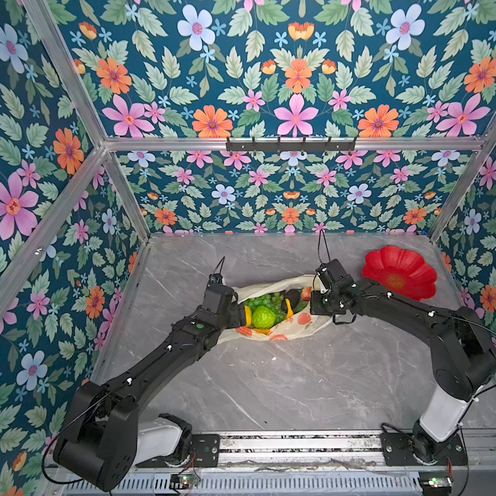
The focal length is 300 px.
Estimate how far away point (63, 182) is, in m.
0.808
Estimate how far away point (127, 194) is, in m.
1.086
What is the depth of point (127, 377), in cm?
47.3
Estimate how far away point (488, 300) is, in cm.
97.4
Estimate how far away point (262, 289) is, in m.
0.850
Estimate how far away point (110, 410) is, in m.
0.416
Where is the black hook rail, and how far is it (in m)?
(279, 146), 0.944 m
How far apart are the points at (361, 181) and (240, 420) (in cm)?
86.5
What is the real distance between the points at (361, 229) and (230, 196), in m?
0.548
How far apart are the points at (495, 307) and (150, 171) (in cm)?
121.0
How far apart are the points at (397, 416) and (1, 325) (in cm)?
96.2
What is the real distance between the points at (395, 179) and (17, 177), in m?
1.086
